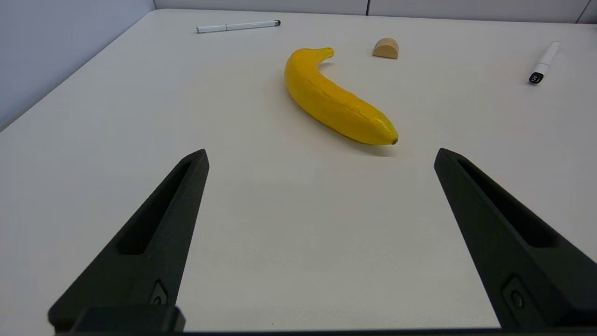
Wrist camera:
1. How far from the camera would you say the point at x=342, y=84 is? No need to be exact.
~37cm
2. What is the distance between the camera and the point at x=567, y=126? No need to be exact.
~31cm
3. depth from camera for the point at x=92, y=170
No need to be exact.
~25cm
